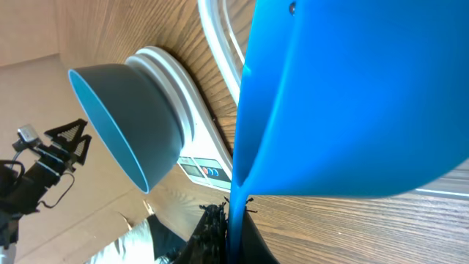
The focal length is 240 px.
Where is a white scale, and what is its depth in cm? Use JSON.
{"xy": [206, 160], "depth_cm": 32.0}
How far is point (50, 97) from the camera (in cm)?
91.2
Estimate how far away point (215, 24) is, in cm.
10.9
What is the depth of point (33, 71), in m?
0.896
